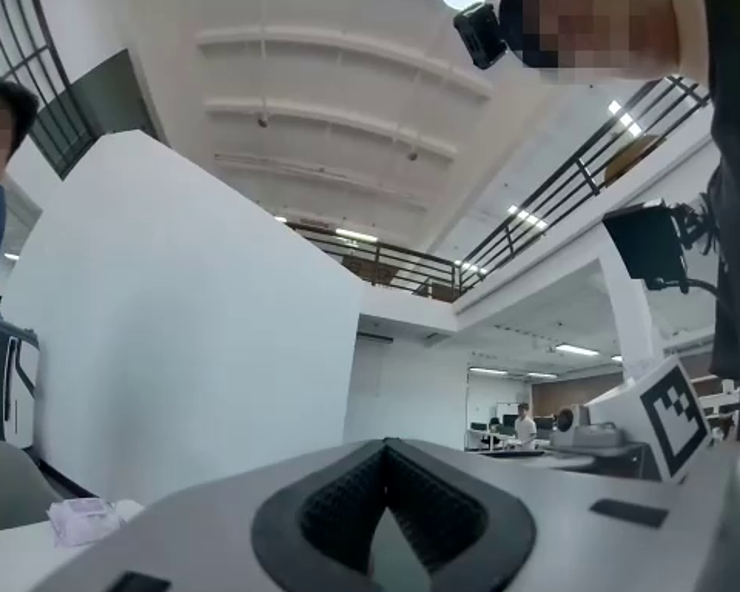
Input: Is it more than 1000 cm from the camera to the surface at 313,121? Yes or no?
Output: No.
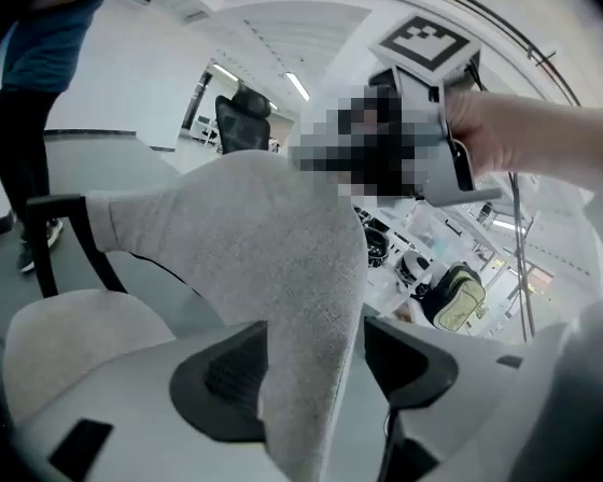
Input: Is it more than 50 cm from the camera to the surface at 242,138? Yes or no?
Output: Yes.
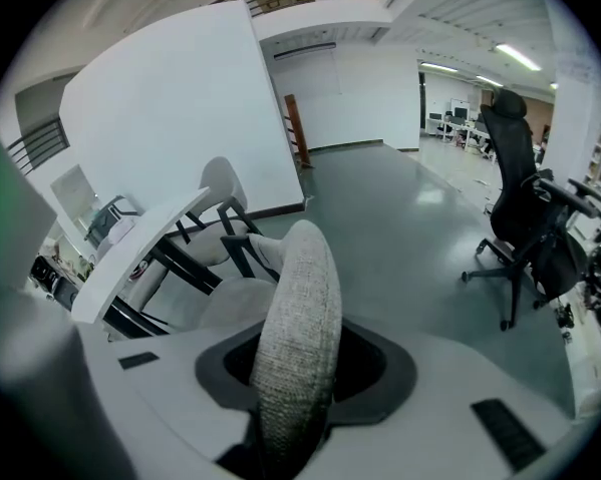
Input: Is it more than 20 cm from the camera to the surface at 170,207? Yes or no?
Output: Yes.
